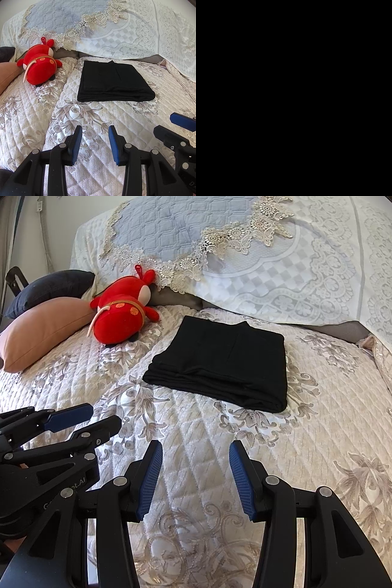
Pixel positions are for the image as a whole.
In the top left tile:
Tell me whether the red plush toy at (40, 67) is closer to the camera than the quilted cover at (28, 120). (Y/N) N.
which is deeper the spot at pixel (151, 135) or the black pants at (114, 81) The black pants at (114, 81).
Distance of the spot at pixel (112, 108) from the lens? 22.6 centimetres.
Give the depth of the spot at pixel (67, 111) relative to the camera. 22.2 centimetres.
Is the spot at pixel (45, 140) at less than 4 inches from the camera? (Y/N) N.
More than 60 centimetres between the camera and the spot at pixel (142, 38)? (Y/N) N.
